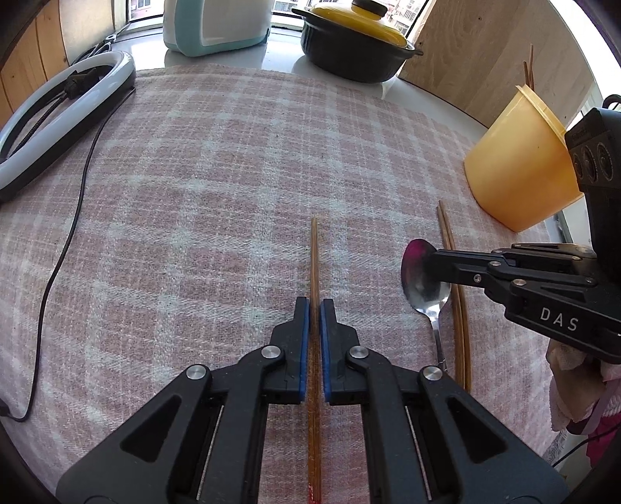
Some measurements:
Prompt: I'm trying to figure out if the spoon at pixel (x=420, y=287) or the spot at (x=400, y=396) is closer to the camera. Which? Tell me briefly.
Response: Closer: the spot at (x=400, y=396)

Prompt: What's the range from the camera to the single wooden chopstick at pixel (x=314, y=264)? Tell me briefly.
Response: 13.9 centimeters.

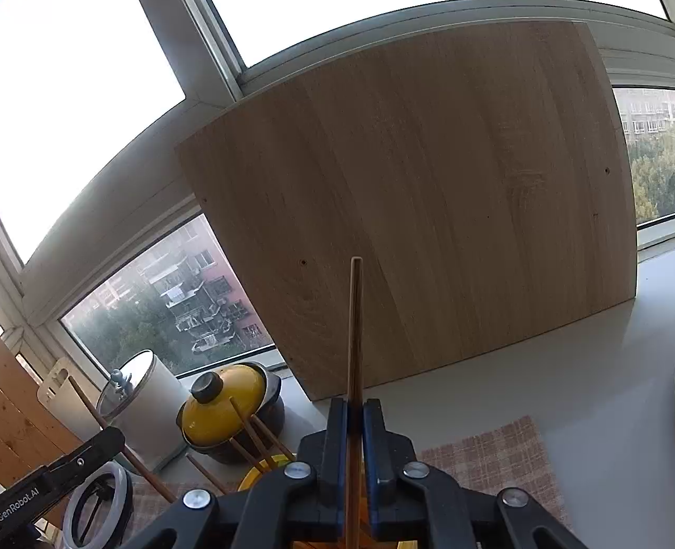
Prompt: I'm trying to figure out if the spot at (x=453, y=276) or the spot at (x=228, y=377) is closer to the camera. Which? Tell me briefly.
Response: Closer: the spot at (x=453, y=276)

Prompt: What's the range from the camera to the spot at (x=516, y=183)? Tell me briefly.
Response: 32.0 centimeters.

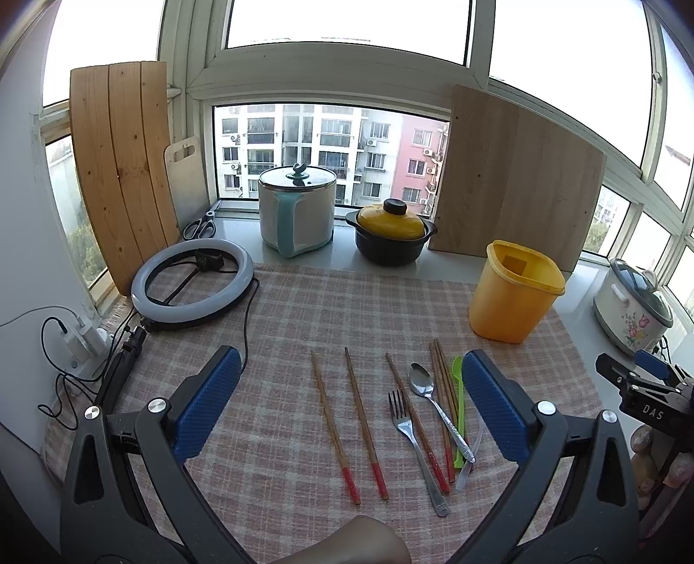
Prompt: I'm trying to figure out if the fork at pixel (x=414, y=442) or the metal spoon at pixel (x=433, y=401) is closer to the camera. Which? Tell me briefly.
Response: Closer: the fork

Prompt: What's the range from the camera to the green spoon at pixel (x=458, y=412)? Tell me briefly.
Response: 29.7 centimeters.

